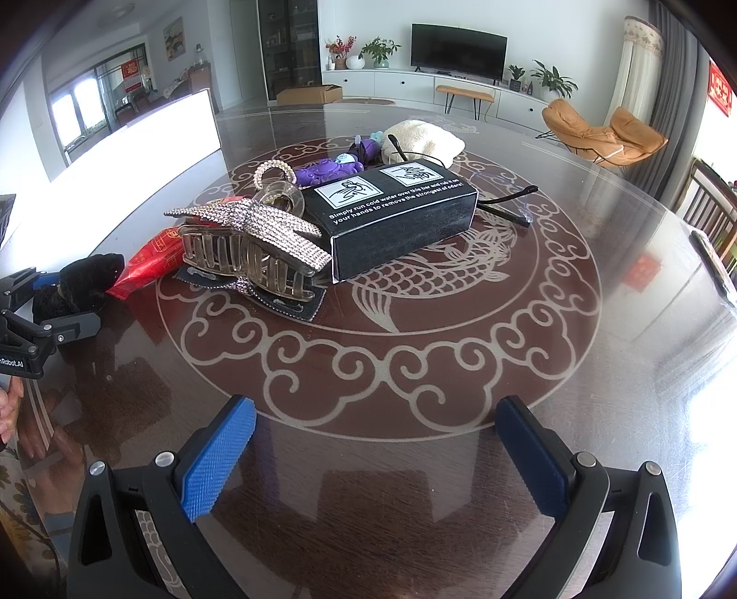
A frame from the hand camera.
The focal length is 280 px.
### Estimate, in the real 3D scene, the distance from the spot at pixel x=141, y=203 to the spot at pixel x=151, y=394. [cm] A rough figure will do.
I get 28 cm.

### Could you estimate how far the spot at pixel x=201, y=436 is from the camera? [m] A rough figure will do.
0.08 m from the camera.

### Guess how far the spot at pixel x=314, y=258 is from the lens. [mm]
120 mm, roughly.

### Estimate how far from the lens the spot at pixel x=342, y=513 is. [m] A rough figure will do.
It's 0.09 m away.

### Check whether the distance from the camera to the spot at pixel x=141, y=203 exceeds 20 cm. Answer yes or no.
Yes

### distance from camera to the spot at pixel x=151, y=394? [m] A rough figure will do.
Approximately 0.11 m.

